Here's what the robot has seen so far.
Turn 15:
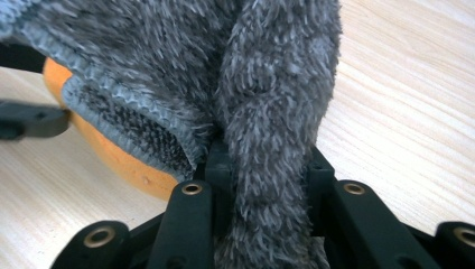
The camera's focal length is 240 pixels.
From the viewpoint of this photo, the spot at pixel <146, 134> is 4 inches away.
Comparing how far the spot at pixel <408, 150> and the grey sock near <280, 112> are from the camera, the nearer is the grey sock near <280, 112>.
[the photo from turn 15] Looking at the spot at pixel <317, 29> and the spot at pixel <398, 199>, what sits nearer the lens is the spot at pixel <317, 29>.
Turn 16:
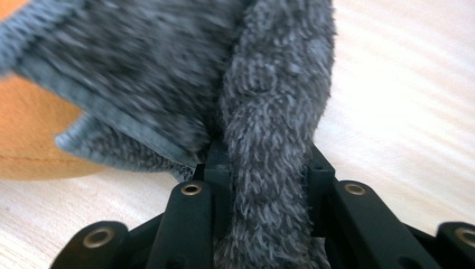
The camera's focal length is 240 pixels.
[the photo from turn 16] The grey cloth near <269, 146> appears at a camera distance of 3 inches.
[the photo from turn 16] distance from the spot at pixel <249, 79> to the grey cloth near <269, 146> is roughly 1 inch
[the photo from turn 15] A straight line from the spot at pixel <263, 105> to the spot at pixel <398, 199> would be 6 inches long.
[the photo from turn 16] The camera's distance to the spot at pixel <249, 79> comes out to 3 inches.
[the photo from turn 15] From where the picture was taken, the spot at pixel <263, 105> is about 3 inches away.
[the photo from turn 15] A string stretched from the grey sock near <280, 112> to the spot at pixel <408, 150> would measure 7 inches.
